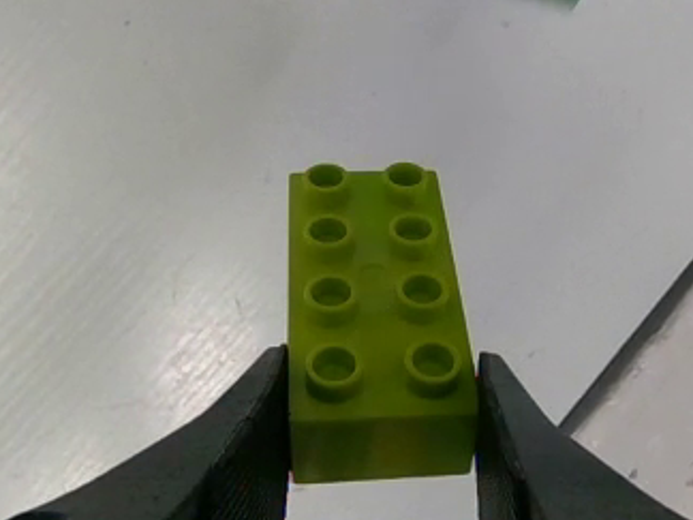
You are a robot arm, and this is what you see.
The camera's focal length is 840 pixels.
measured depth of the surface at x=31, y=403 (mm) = 307
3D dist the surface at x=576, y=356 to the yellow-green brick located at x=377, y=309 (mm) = 237
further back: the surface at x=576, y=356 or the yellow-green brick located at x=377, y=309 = surface at x=576, y=356
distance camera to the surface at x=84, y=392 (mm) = 311
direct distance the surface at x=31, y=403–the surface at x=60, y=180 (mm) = 80
